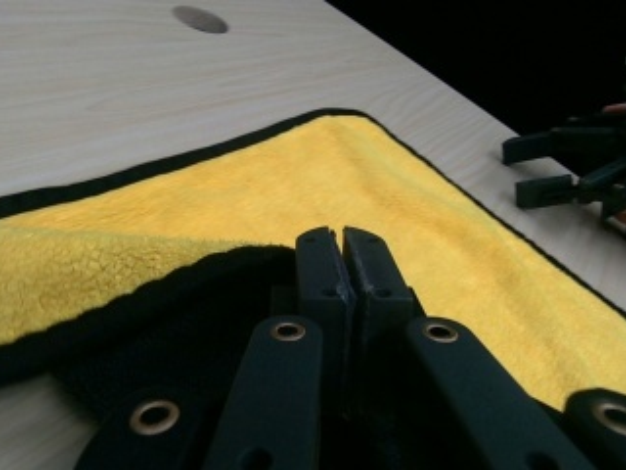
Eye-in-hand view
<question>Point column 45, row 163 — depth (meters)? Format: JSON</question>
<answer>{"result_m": 0.192}</answer>
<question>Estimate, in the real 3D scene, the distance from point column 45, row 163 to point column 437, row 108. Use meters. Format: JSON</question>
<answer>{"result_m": 0.371}</answer>
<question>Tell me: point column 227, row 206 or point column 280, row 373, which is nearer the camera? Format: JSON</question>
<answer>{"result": "point column 280, row 373"}</answer>
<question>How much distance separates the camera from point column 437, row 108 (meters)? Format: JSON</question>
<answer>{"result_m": 0.445}</answer>
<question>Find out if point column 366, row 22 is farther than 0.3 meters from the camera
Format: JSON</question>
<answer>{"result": true}</answer>
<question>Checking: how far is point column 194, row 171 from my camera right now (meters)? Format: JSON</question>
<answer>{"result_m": 0.229}</answer>
